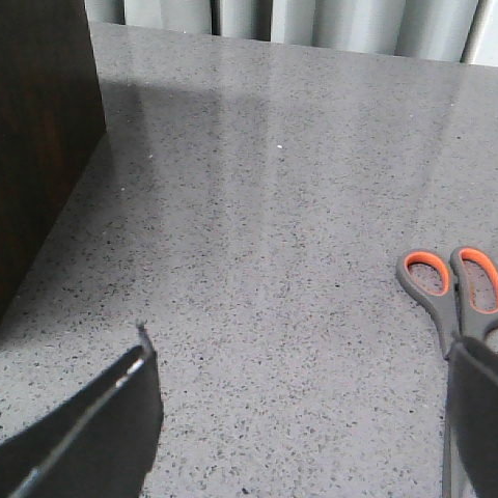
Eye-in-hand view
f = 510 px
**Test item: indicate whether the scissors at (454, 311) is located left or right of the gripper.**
Right!

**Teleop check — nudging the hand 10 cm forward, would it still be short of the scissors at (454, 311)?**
Yep

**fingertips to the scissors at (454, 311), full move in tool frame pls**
Right 10.3 cm, down 9.6 cm and forward 20.4 cm

